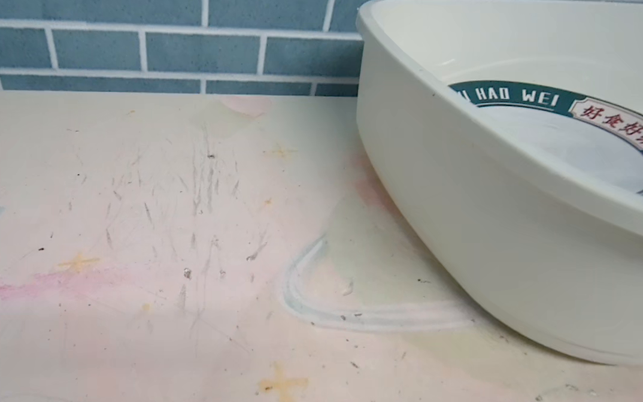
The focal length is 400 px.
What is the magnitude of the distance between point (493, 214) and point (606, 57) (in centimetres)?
35.6

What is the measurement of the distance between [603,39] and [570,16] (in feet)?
0.142

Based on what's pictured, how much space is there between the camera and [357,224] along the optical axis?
0.296 m

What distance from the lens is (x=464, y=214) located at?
0.763 feet

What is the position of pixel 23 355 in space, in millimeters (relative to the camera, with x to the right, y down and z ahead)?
(-142, 67, 158)

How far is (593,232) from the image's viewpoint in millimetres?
183

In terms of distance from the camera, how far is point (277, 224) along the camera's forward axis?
28.0cm

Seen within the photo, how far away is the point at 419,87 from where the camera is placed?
0.249 meters

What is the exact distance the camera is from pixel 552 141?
1.330 feet

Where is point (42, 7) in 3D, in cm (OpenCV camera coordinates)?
(-26.7, -17.6, 37.6)

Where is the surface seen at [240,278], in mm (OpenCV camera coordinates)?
(-47, 42, 231)

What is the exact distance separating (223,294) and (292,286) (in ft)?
0.136

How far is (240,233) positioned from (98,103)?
0.229m

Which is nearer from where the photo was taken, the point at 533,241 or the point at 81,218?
the point at 533,241

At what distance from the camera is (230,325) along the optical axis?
0.201m

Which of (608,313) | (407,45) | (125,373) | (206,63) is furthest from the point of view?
(206,63)

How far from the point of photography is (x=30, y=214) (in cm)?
23.8

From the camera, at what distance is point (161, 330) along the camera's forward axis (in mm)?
189

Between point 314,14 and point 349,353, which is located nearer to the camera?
point 349,353

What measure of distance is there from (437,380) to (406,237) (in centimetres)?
10.7

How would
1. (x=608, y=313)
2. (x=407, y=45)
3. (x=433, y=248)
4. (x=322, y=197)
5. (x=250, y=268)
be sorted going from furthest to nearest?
(x=407, y=45)
(x=322, y=197)
(x=433, y=248)
(x=250, y=268)
(x=608, y=313)

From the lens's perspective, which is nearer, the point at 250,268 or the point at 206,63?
the point at 250,268

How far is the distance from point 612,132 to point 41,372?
44.6 centimetres
